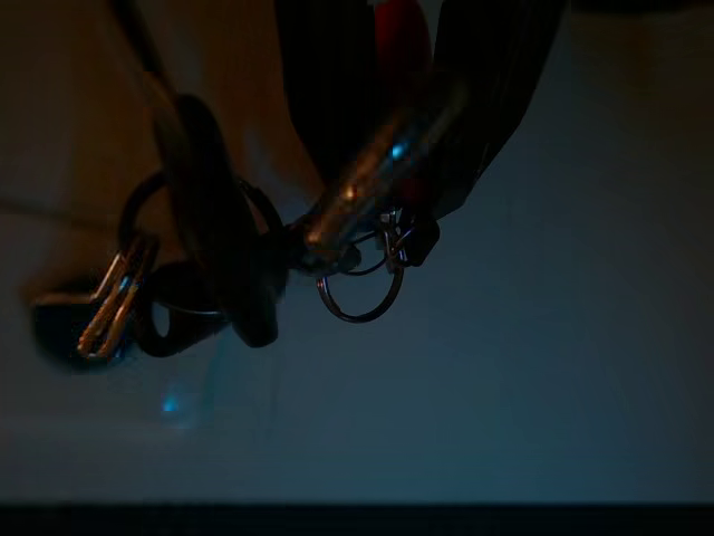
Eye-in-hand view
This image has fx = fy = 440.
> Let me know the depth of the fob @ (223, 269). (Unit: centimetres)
7.3 cm
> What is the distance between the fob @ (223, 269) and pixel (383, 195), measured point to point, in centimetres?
3.0 cm
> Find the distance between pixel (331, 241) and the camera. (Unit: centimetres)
7.8 cm
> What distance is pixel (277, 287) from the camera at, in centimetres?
8.5 cm
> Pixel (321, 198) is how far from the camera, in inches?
3.1 in
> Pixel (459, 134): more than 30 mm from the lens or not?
yes
